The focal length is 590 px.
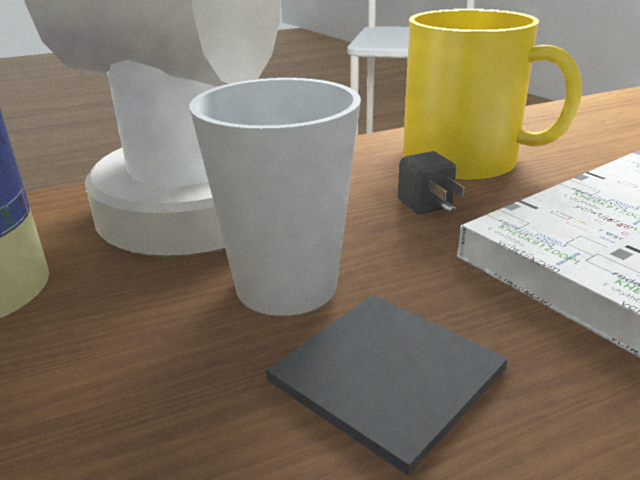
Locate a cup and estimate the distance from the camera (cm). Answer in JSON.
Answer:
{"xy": [280, 185], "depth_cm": 24.4}

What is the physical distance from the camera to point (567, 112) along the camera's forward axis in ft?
1.306

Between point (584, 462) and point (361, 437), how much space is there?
0.262ft

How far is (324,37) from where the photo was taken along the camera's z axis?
451.7cm

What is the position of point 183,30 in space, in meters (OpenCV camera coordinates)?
(-0.064, -0.098, 0.276)

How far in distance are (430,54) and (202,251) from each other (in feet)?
0.663

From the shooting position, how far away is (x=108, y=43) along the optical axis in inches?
11.75

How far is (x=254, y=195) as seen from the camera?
0.248m

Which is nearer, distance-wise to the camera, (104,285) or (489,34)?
(104,285)

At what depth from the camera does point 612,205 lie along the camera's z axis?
0.338 m

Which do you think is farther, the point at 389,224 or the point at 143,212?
the point at 389,224

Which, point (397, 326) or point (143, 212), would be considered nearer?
point (397, 326)

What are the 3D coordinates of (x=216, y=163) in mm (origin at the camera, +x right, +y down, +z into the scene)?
(-44, -32, 249)

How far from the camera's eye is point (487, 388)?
24.2 centimetres

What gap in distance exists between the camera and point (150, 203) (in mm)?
322

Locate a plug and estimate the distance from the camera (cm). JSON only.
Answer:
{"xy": [428, 182], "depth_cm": 36.6}

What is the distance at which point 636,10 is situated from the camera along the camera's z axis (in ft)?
8.226

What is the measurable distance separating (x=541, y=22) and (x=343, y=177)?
3061 mm

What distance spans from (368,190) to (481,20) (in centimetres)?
16.3
